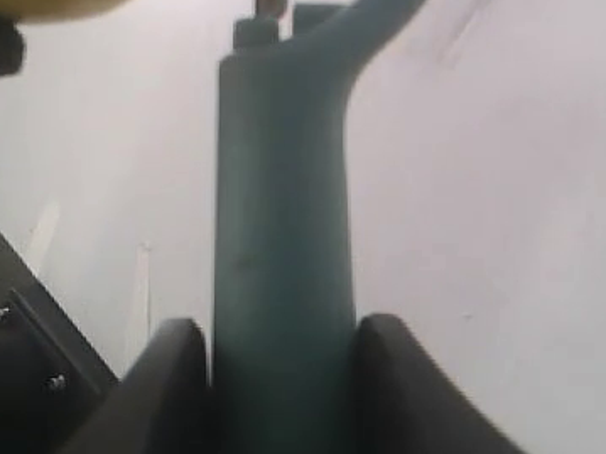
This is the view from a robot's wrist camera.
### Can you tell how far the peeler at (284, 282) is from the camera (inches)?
4.1

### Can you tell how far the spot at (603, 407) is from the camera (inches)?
10.6

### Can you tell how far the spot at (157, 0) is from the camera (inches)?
17.0

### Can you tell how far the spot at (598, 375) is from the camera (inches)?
10.6

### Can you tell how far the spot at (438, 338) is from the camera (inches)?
12.2

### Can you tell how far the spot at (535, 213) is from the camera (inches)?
11.2

